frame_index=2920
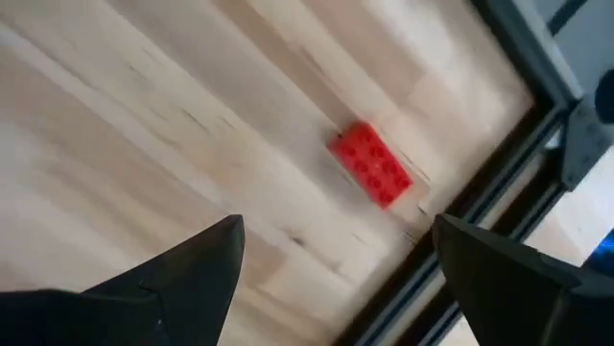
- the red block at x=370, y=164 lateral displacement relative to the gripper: 3 centimetres to the right.
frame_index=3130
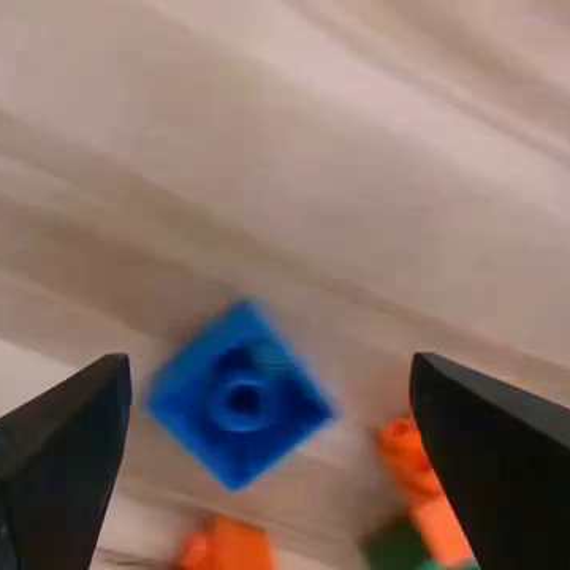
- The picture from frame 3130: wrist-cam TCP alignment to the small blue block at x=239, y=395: 1 centimetre to the left, 2 centimetres down.
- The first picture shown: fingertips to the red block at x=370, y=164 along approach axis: 13 centimetres.
